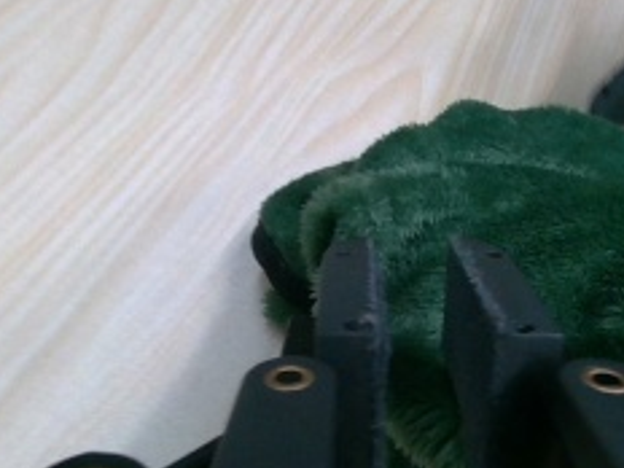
- Tell me the distance from the viewpoint to the surface at (x=125, y=402). [centimeters]
- about 17.1 cm
- How far does the surface at (x=334, y=326) lie from the point of view of this shot in centimeters?
- about 7.8 cm
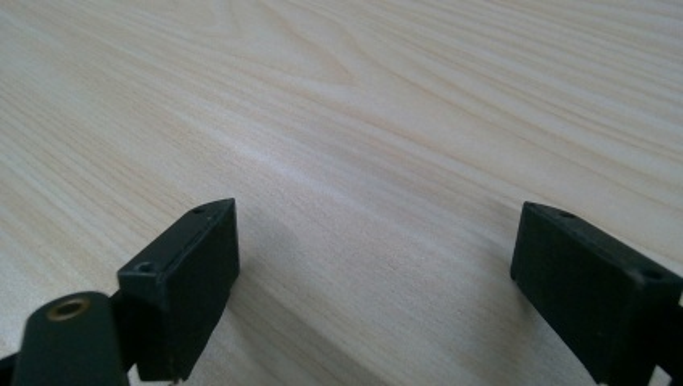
- Tell me the distance from the viewpoint to the surface at (x=331, y=98). [centimeters]
- about 13.6 cm
- How far does the surface at (x=406, y=26) lie from the point of view of this shot in centimeters?
- about 15.7 cm
